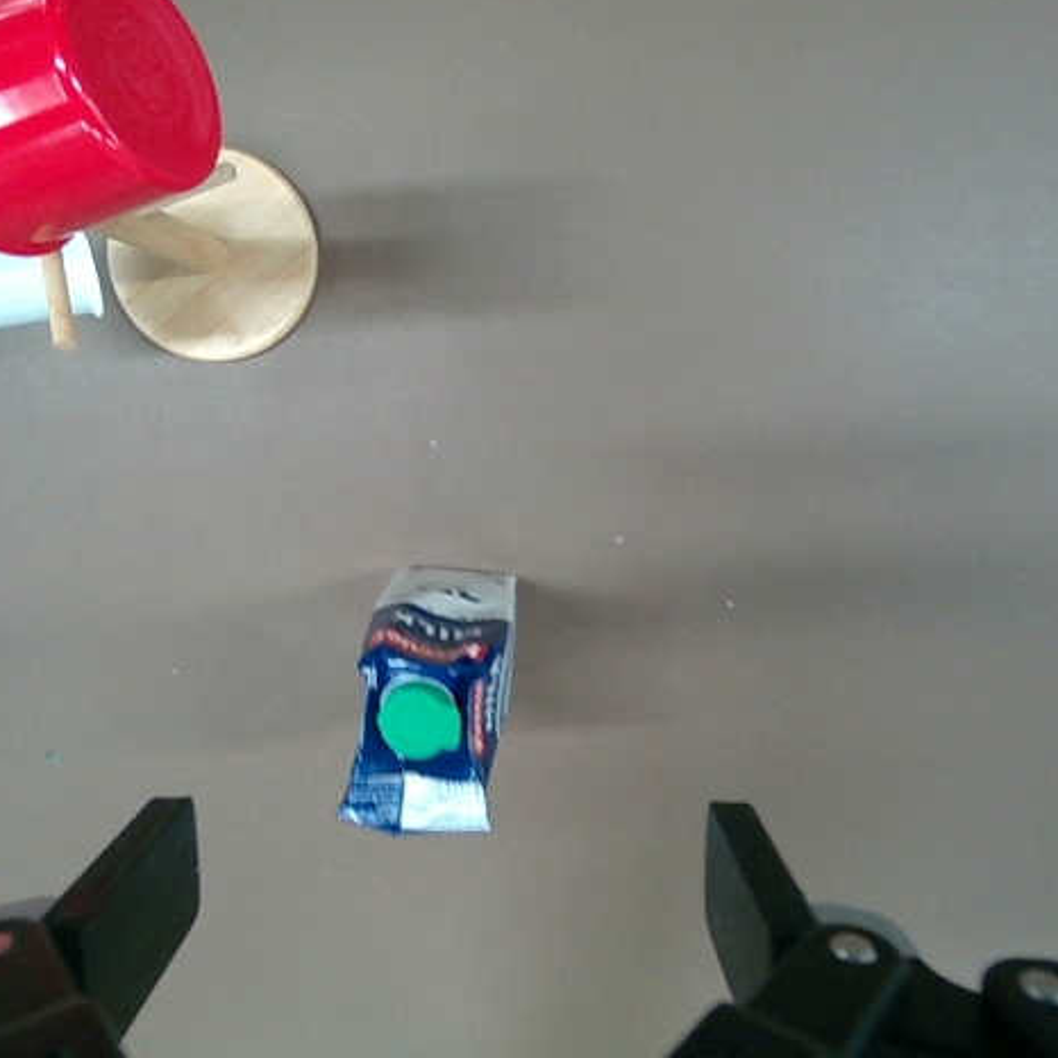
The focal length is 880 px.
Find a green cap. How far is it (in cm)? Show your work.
Pixel: (421, 723)
Edges: (380, 732), (457, 706)
Span in pixels = √((457 − 380)² + (732 − 706)²) = 81 px
Actual span ≈ 3.5 cm
Distance from the camera = focal length × actual span ÷ span in pixels = 880 × 3.5 ÷ 81 = 38.0 cm
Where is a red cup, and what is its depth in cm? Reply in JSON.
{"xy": [42, 103], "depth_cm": 23.6}
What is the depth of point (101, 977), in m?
0.118
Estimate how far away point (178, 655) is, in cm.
57.8
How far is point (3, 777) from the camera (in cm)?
59.3
